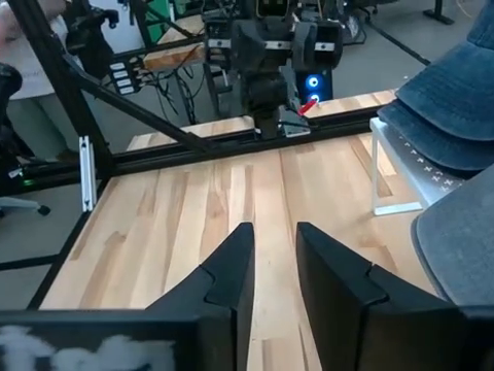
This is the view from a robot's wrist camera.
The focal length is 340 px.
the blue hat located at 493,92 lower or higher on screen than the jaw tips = higher
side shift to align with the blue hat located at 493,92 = 179 mm right
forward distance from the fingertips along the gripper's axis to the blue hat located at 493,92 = 171 mm
